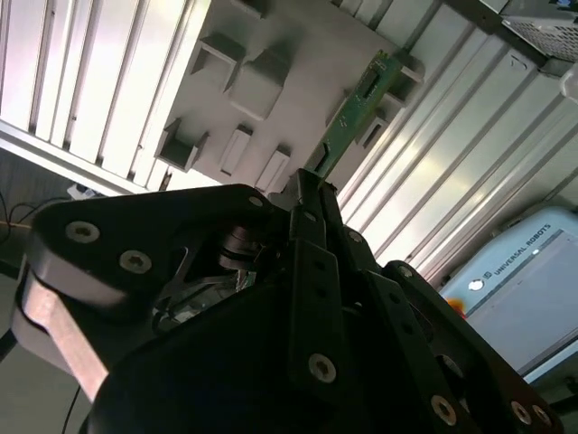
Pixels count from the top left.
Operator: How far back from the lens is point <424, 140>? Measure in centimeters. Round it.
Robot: Estimated at 39 cm.
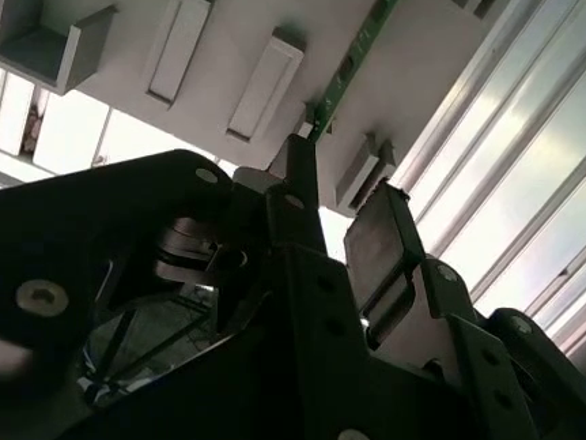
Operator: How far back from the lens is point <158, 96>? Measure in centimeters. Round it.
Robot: Estimated at 27 cm.
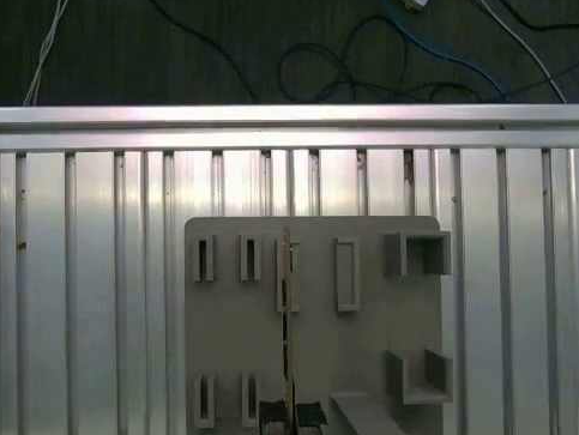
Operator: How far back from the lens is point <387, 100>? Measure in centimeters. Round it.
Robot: Estimated at 129 cm.
